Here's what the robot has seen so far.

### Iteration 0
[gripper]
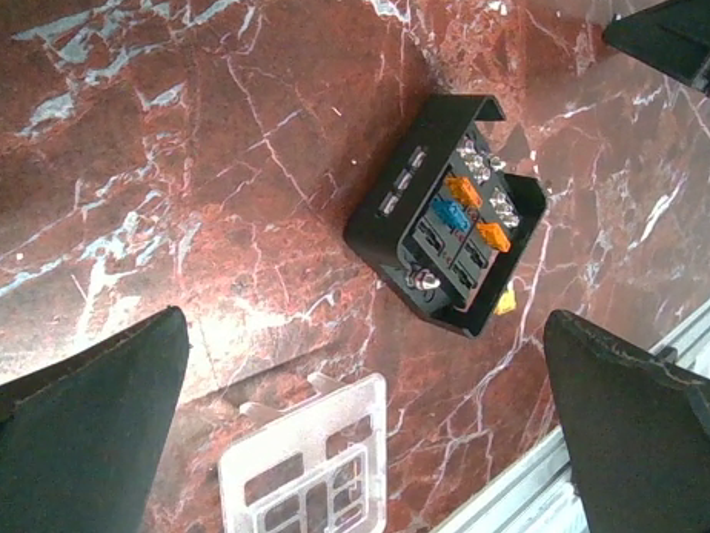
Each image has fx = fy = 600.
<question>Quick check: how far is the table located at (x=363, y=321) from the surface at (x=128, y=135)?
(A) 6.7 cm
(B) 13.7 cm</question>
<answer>B</answer>
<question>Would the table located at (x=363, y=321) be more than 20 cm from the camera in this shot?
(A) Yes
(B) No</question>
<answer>A</answer>

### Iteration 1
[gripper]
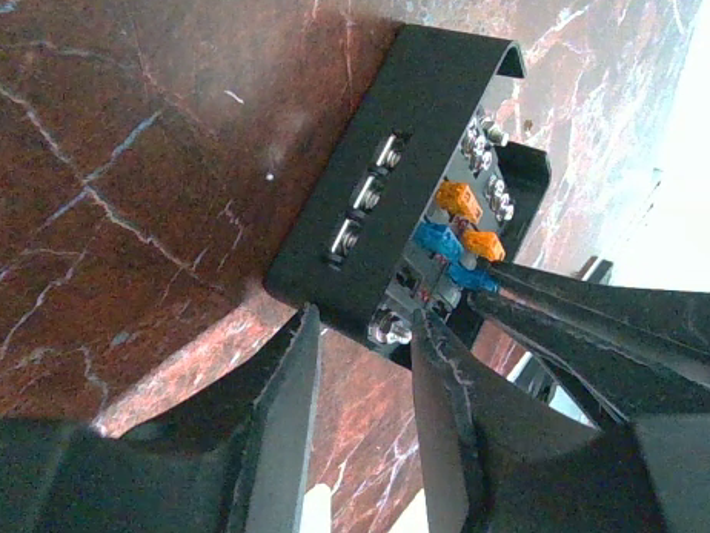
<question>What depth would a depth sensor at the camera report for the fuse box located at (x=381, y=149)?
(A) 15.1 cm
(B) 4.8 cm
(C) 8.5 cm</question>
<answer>A</answer>

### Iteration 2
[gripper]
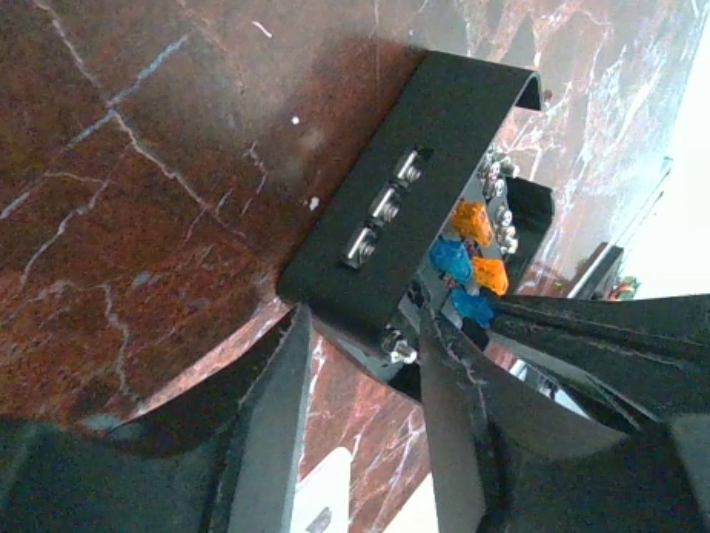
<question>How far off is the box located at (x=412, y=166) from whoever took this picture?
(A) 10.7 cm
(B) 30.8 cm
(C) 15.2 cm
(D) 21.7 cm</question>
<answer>C</answer>
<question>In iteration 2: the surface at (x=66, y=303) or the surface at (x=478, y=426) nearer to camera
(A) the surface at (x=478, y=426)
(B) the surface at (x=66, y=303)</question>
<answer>A</answer>
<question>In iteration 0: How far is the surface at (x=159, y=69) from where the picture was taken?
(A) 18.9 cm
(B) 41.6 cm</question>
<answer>A</answer>

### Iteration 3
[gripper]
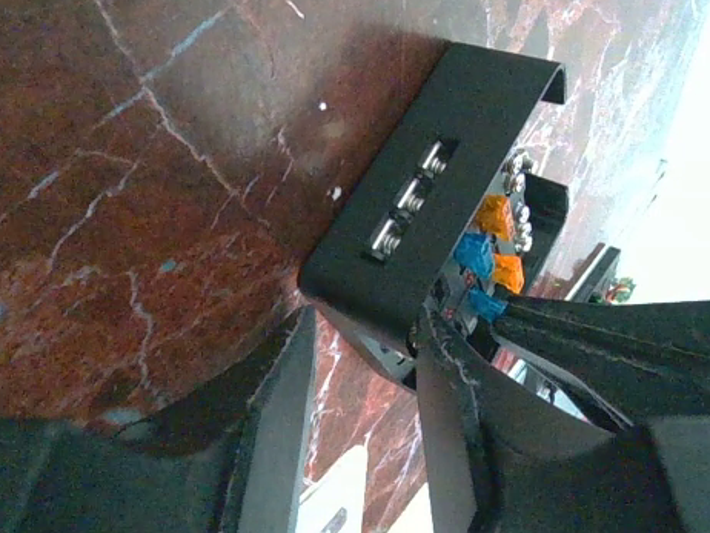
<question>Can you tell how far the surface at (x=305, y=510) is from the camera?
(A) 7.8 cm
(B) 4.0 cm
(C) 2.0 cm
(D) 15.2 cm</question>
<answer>D</answer>
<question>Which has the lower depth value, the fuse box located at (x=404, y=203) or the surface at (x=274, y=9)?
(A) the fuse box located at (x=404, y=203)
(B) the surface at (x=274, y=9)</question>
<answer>B</answer>
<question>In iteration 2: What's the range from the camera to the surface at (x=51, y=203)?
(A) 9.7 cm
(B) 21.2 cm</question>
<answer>A</answer>
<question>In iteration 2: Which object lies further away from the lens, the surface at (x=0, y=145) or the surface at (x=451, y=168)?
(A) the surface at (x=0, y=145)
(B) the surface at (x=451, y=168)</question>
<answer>B</answer>
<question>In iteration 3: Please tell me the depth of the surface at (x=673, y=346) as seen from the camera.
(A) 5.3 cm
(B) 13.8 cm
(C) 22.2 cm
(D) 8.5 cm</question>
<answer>B</answer>
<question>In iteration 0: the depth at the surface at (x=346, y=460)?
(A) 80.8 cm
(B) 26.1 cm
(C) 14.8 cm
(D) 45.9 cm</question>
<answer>B</answer>
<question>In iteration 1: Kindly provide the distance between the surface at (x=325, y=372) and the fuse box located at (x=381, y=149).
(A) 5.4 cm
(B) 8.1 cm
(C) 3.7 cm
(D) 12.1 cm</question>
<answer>B</answer>
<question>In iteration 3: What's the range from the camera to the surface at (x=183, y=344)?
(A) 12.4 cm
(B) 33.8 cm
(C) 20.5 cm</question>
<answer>A</answer>
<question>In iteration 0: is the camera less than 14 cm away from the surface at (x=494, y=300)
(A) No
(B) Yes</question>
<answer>A</answer>
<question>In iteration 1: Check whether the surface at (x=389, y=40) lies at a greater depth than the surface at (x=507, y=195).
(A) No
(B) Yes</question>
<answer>A</answer>
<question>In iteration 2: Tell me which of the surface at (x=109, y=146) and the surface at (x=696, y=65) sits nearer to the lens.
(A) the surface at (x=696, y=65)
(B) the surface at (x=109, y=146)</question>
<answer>B</answer>
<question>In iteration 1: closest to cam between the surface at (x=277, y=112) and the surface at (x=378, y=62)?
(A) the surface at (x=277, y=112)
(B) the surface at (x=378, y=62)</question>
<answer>A</answer>
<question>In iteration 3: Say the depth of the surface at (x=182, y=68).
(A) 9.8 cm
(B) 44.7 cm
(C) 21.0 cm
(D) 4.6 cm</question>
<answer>A</answer>
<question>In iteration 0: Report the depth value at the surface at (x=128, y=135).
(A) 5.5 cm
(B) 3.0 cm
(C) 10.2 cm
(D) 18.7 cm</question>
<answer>D</answer>
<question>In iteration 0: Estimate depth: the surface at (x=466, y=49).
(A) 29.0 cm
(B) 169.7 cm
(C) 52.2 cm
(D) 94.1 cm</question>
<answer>A</answer>
